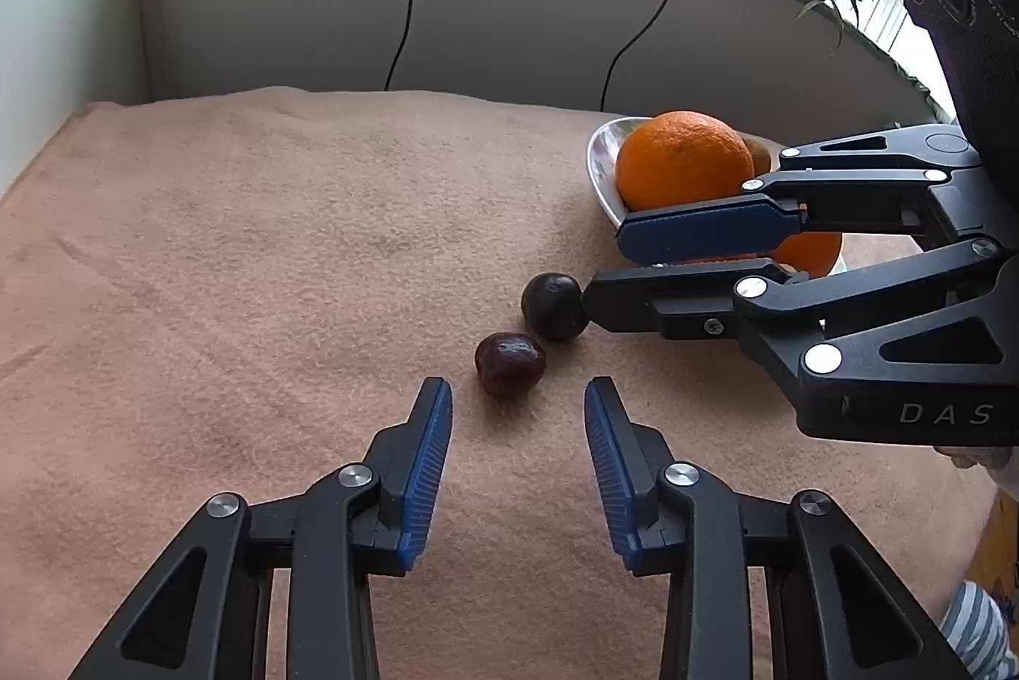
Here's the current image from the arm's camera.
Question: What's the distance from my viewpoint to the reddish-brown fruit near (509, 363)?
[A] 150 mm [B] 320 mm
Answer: A

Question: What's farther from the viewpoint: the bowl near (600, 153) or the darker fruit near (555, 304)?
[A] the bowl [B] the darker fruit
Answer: A

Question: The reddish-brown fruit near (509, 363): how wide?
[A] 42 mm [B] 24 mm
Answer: B

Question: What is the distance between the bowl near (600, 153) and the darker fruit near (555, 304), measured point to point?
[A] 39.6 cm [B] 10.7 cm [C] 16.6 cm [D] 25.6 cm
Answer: B

